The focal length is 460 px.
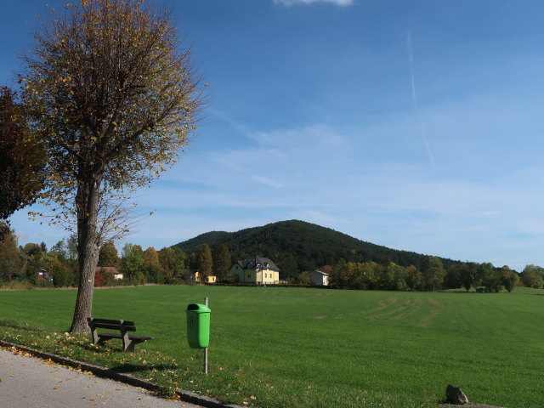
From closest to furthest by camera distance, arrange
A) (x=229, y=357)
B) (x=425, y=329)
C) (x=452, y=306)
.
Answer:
(x=229, y=357)
(x=425, y=329)
(x=452, y=306)

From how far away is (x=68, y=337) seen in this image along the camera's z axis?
1426 cm

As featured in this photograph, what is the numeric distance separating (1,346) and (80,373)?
17.1 feet

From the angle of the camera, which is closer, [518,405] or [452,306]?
[518,405]

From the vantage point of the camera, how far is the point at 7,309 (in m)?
32.6

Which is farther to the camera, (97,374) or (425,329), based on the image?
(425,329)

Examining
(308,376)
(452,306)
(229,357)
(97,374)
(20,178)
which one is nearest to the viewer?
(97,374)

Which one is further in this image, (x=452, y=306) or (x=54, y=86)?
(x=452, y=306)

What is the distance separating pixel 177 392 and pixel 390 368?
9.32 m

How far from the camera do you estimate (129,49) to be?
51.2ft

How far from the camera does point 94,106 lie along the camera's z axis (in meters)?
15.9

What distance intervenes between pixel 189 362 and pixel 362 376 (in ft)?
17.1

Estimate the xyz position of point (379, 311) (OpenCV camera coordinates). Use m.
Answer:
(11.28, 11.28, 48.28)

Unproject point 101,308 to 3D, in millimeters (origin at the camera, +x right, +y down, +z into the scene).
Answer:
(-14792, 9112, 39938)

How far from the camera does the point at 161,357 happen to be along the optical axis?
1156 centimetres

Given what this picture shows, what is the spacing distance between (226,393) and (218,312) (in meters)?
33.5

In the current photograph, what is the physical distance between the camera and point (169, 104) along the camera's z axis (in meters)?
16.5

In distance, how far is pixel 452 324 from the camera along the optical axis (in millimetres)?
36406

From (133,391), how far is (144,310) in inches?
1268

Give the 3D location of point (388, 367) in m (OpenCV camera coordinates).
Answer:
(3.87, 5.45, 15.33)

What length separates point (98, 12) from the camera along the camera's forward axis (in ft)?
51.7

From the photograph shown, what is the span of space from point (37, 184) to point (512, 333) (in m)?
29.7

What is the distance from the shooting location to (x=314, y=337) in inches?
926
